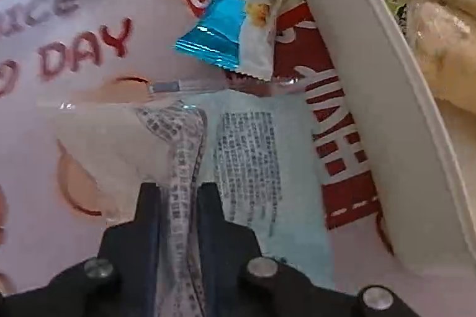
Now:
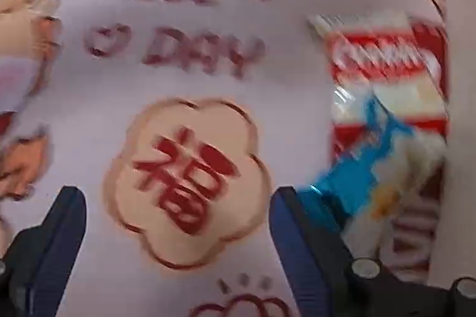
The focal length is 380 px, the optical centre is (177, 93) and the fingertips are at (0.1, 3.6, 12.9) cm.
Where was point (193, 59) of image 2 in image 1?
[80, 59]
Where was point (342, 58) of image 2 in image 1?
out of view
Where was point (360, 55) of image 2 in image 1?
out of view
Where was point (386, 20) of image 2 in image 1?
out of view
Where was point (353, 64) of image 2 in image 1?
[210, 0]
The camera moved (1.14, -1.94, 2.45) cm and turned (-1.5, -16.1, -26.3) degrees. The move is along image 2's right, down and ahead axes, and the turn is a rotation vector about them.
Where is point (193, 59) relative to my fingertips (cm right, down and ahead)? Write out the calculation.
Match in image 1: (80, 59)
Lens distortion: too large to triangulate
Depth by eye: about 22.7 cm
Right of the camera = (x - centre x) * depth / focal length = (193 - 177) * 22.7 / 380 = 1.0 cm
Down from the camera = (y - centre y) * depth / focal length = (59 - 93) * 22.7 / 380 = -2.0 cm
From the fingertips = (right, down, depth) - fingertips = (1.0, -2.0, 22.7) - (0.1, 3.6, 12.9) = (0.9, -5.6, 9.8) cm
Would the fingertips close on that exact spot? no
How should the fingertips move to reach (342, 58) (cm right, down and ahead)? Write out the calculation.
Match in image 1: out of view, so can't triangulate
Depth by eye: about 18.8 cm
Right of the camera: about 8.8 cm
Down from the camera: about -1.9 cm
From the fingertips = (right, down, depth) - fingertips = (8.8, -1.9, 18.8) - (0.1, 3.6, 12.9) = (8.7, -5.5, 5.9) cm
Would the fingertips close on that exact spot? no
